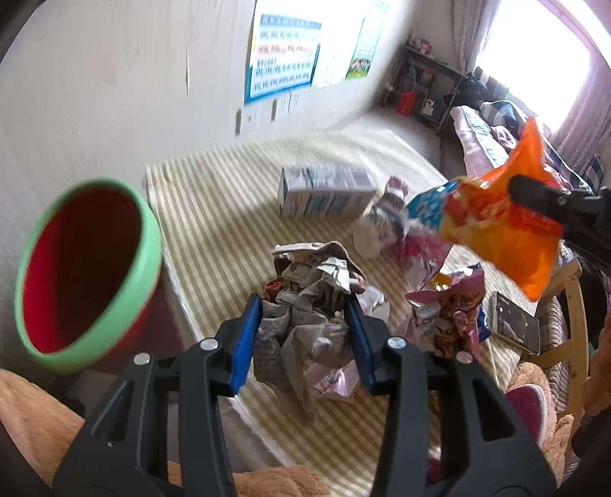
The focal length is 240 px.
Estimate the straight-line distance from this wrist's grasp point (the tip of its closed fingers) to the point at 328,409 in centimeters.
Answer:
11.4

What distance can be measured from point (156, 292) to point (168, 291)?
13 millimetres

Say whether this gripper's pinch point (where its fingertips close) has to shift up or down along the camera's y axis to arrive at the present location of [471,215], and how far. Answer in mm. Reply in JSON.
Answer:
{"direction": "up", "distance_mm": 51}

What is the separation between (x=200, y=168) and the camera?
0.30 m

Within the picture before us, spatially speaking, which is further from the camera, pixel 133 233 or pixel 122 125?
pixel 122 125

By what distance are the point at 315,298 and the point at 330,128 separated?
136.3 cm

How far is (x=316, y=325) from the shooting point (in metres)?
0.10

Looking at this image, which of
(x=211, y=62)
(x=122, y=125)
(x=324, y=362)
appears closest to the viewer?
(x=324, y=362)

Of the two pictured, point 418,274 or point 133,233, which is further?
point 133,233

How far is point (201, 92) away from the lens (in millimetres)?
425

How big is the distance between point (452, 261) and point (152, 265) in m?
0.37

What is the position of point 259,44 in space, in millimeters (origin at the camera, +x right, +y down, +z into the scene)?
(-120, -526, 460)

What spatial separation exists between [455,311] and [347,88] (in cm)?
135.9

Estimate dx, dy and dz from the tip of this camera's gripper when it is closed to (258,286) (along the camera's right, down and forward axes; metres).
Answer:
(-0.044, 0.010, 0.090)

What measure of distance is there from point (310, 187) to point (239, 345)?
0.644ft

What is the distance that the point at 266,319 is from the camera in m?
0.10

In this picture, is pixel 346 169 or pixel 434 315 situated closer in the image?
pixel 434 315

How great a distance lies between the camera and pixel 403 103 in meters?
1.90

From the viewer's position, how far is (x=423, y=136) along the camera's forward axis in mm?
1753

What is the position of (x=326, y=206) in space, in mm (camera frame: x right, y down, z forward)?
(26, -40, 276)

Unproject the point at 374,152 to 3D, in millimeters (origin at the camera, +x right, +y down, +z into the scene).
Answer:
(137, -173, 424)

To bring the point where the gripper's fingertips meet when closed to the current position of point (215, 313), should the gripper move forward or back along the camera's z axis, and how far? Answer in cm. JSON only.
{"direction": "forward", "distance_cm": 6.4}

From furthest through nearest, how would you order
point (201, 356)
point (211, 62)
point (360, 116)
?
1. point (360, 116)
2. point (211, 62)
3. point (201, 356)

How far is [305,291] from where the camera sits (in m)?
0.11

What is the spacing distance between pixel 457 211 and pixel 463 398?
12.0 centimetres

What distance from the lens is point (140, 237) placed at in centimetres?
18.7

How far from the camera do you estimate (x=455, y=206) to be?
0.428ft
